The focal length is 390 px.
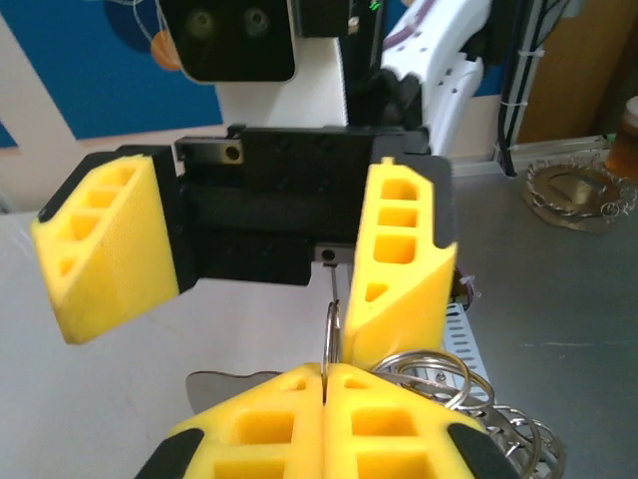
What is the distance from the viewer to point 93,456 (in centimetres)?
44.1

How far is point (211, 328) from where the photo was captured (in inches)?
21.50

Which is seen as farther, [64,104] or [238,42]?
[64,104]

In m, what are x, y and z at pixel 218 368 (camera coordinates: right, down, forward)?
(-0.130, 0.167, 0.503)

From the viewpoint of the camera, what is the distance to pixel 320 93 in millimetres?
142

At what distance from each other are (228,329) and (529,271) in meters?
0.44

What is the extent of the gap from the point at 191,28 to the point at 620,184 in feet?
2.49

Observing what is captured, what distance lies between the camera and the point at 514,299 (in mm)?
530

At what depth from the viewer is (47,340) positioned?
561 mm

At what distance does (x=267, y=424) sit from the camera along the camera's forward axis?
0.07 metres

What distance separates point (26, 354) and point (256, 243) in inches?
22.42

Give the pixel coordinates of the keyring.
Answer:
(332, 327)

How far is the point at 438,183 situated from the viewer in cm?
11.7

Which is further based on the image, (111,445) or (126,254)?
(111,445)

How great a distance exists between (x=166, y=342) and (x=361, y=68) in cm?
46.6

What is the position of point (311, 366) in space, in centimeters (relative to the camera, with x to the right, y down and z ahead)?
(-0.2, 2.9, 8.9)

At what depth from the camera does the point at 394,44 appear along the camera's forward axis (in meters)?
0.32

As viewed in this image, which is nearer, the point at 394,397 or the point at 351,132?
the point at 394,397
